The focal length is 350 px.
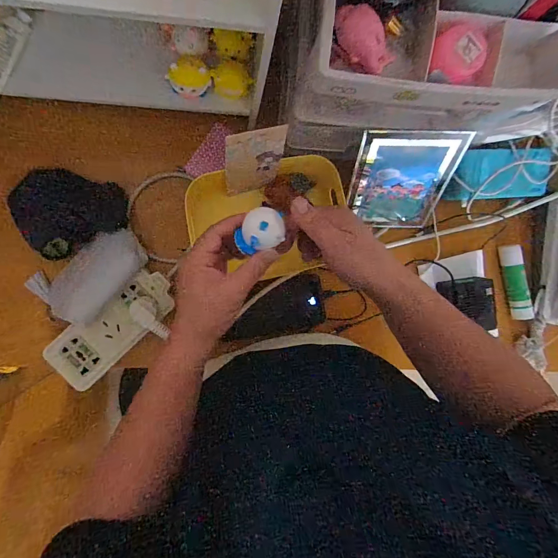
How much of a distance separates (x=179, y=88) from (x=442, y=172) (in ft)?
1.123

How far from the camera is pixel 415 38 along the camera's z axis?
312mm

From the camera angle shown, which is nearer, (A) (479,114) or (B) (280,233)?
(B) (280,233)

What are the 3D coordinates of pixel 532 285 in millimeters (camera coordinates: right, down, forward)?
(390, 5, 561)

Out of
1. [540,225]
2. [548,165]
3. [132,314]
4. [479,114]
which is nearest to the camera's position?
[479,114]

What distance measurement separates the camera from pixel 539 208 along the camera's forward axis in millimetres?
554

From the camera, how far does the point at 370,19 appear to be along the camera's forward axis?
27.0 centimetres

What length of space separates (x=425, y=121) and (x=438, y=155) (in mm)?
49

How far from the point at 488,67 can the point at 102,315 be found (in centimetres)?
50.1

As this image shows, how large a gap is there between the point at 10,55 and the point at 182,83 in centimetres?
21.3

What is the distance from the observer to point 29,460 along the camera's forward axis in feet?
2.113

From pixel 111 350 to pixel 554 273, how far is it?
64.3 cm

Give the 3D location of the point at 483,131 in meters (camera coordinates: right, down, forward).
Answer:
(0.242, -0.179, 0.415)

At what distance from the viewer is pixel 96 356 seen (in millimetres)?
460

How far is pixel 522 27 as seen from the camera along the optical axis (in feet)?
1.085

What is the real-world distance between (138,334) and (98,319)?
0.056m

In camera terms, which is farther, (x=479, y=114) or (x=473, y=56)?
(x=479, y=114)

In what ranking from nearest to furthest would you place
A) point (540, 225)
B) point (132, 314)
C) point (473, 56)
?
point (473, 56)
point (132, 314)
point (540, 225)

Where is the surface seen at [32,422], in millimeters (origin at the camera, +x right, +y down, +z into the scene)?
(-464, 263, 666)

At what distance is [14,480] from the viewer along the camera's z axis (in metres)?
0.620

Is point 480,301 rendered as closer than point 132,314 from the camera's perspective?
No

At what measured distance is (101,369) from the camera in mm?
465

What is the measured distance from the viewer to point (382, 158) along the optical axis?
0.433 metres
